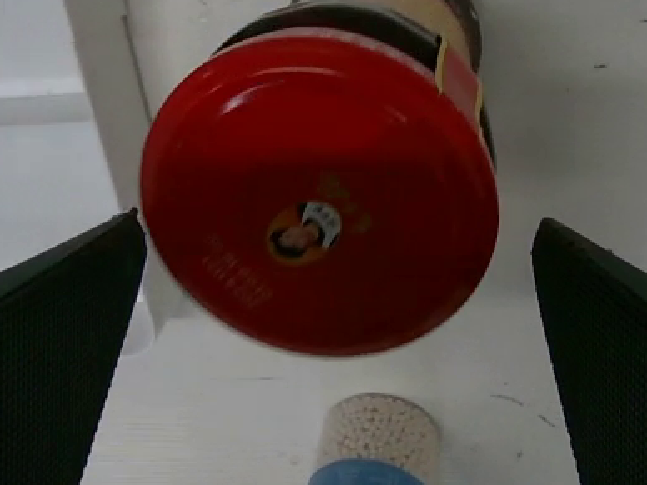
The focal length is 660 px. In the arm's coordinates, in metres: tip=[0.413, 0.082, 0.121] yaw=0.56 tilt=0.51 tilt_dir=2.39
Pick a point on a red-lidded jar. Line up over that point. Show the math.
Red-lidded jar: at (320, 189)
Spot straight below the gripper: (336, 230)
Error right in the image ≈ 0.003 m
Error up in the image ≈ 0.024 m
Image right, in the arm's axes = (cos(yaw), sin(yaw)) = (cos(0.56), sin(0.56)) = (0.847, 0.531)
Image up, in the arm's axes = (-sin(yaw), cos(yaw)) = (-0.531, 0.847)
Move = error right × image right + error up × image up = 0.003 × (0.847, 0.531) + 0.024 × (-0.531, 0.847) = (-0.010, 0.022) m
Goal = tip + move = (0.413, 0.082) + (-0.010, 0.022) = (0.403, 0.104) m
Distance to move = √((-0.010)² + 0.022²) = 0.024 m
Already lined up (within 0.02 m)? 0.024 ≥ 0.02, so no
